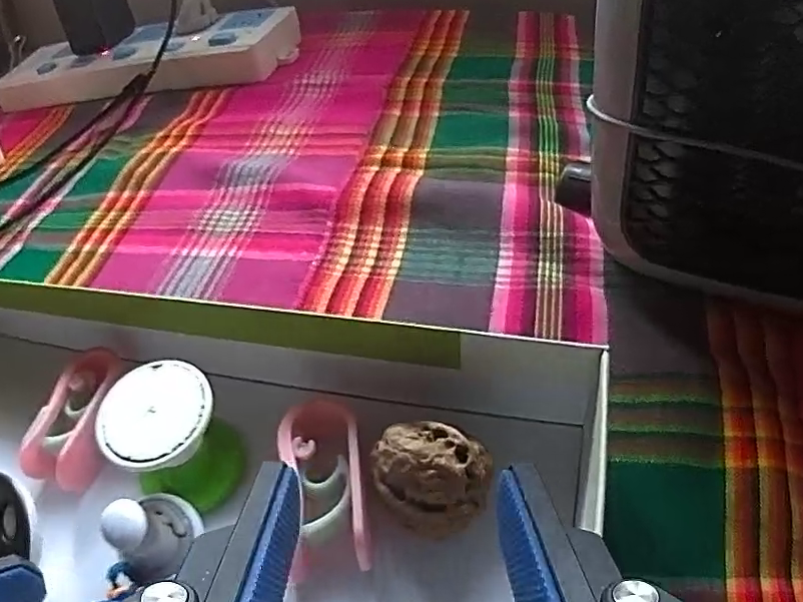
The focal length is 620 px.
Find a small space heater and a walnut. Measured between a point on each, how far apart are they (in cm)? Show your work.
Small space heater: pixel (783, 52), depth ≈ 12.8 cm
Walnut: pixel (433, 473), depth ≈ 13.8 cm
Gap across the image ≈ 14.2 cm
Depth gap = 13.8 - 12.8 = 1.0 cm
Straight-line distance = √(gap across the image² + depth gap²) = √(14.2² + 1.0²) = 14.2 cm
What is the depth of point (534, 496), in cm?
10.6
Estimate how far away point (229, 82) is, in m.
0.36
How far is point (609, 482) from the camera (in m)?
0.16
